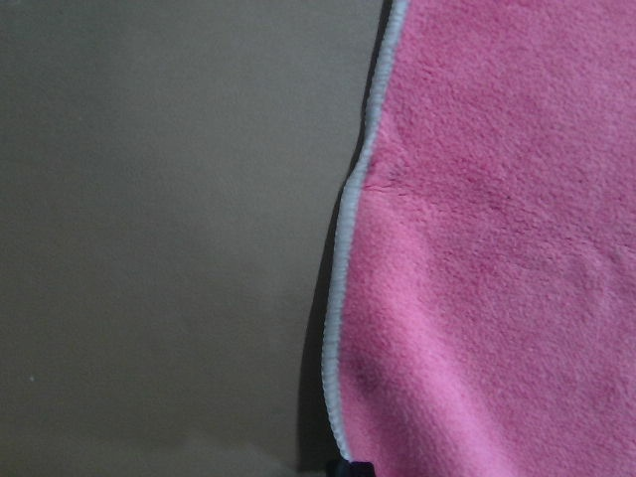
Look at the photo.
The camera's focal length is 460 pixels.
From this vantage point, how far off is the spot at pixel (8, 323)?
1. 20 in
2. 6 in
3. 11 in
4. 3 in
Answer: 2
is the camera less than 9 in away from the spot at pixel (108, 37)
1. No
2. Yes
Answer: 2
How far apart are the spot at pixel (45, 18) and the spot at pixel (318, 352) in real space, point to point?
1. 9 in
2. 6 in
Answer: 2
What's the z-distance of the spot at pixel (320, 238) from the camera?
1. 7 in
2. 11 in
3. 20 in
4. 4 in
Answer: 1
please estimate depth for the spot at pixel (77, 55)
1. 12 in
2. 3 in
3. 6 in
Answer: 3
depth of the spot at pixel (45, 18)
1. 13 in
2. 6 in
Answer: 2
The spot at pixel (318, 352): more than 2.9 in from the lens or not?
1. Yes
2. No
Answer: 1
